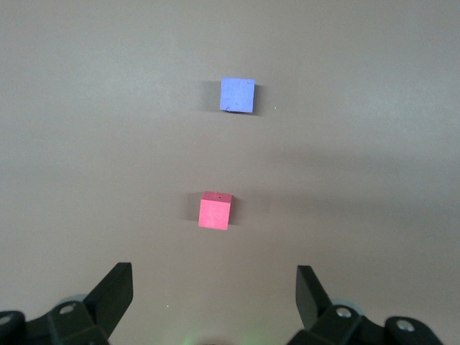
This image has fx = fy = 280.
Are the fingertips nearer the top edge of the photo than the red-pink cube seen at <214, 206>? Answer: No.
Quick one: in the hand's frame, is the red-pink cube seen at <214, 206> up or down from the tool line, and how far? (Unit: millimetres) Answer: The up/down offset of the red-pink cube seen at <214, 206> from the tool axis, in the tool frame, is 35 millimetres down.
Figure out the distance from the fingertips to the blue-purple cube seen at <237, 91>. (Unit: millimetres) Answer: My estimate: 410 millimetres.
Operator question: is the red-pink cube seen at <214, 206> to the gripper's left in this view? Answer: yes
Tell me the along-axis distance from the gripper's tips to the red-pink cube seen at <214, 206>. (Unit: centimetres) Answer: The red-pink cube seen at <214, 206> is 39.6 centimetres ahead.
